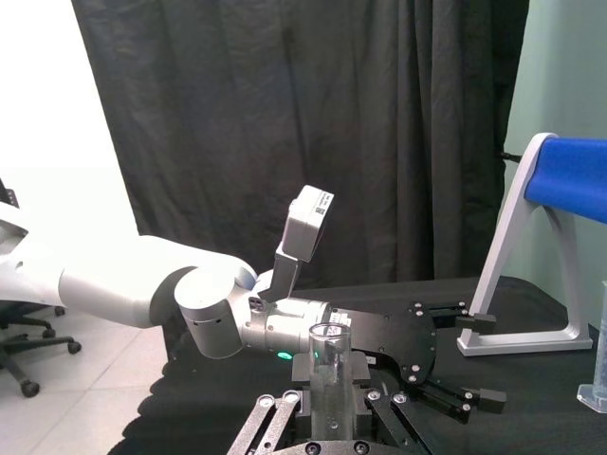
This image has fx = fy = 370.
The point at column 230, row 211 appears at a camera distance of 1277 mm.
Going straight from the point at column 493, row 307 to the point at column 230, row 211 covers 902 mm.
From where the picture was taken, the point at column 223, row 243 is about 1318 mm away.
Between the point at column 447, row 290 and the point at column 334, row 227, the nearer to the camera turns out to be the point at column 447, row 290.
